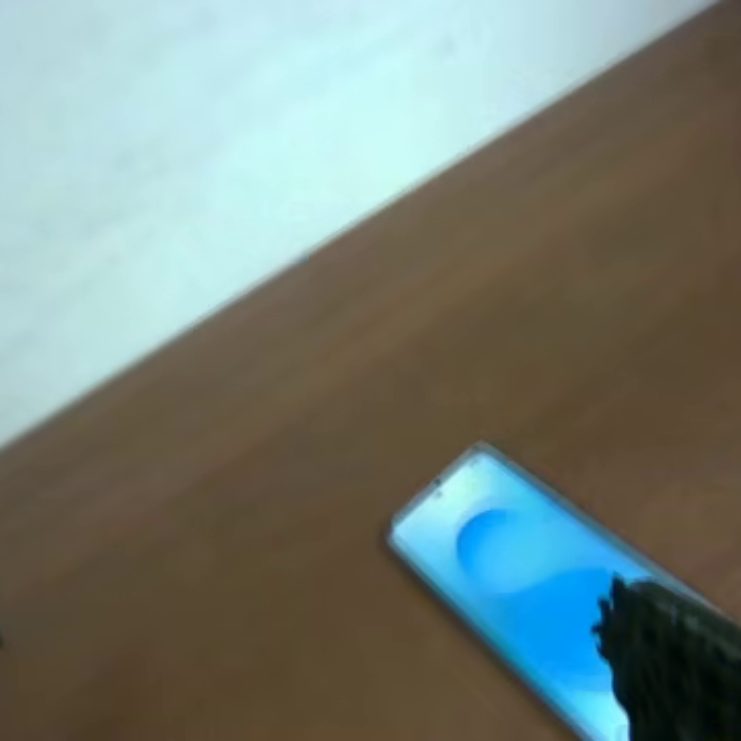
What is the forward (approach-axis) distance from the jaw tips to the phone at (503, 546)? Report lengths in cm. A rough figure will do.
Approximately 19 cm
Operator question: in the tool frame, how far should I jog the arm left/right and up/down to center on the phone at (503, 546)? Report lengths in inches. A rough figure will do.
4 in right; 6 in down
